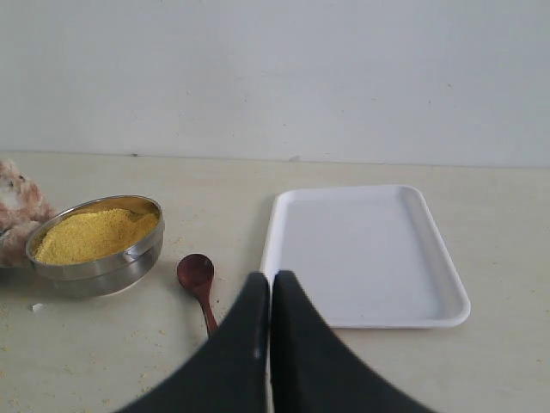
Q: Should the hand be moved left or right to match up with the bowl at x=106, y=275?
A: Left
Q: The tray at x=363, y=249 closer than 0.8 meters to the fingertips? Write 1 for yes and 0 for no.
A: 1
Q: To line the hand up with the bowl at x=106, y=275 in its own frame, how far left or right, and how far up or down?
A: Left: 0.160 meters, down: 0.154 meters
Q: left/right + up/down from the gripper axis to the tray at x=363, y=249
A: Right: 0.108 meters, down: 0.162 meters
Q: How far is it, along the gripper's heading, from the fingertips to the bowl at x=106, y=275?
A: 0.262 meters
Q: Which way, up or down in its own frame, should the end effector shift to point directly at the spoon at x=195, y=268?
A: Down
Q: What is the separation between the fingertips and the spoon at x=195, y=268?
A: 0.359 meters
